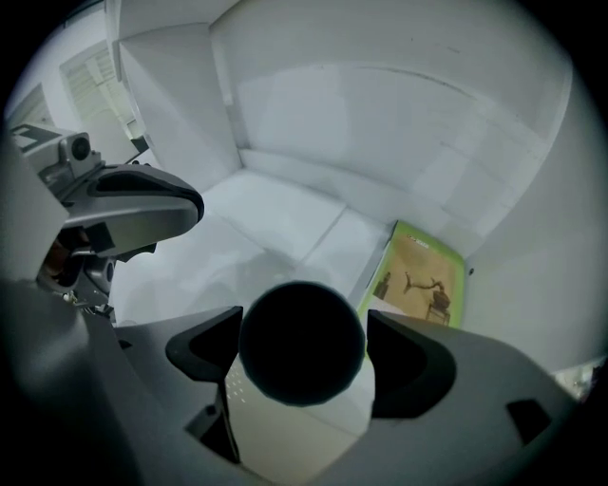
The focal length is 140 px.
> Which of the two, the point at column 305, row 220 or the point at column 350, row 258, is further from the camera?
point at column 305, row 220
> distance the point at column 369, row 204 and the point at column 350, row 258
Measure in centimetres.
13
> How far is the point at column 245, row 290 from me, looking through this camera? Measure in centimetres.
23
> The point at column 370, row 140 closer than 51 cm to the lens? (yes/no)
Yes
> What distance separates the point at column 369, row 204 from the camera? Measure in centimetres.
29
